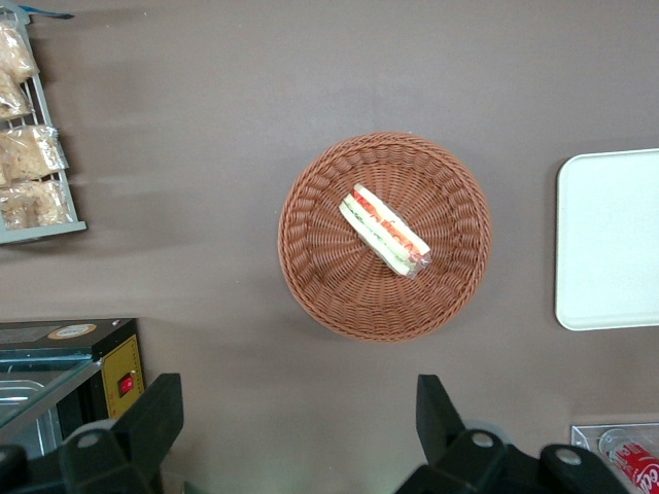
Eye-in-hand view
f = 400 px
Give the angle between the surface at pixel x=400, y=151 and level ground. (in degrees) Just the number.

62

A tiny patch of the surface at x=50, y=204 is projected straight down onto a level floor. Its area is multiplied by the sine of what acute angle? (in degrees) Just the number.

73

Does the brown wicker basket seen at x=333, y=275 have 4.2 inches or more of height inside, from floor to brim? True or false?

false

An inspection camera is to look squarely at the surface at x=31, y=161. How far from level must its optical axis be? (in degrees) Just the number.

76

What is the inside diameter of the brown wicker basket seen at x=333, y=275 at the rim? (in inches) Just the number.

10.6

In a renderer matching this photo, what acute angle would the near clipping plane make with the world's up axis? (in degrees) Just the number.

81

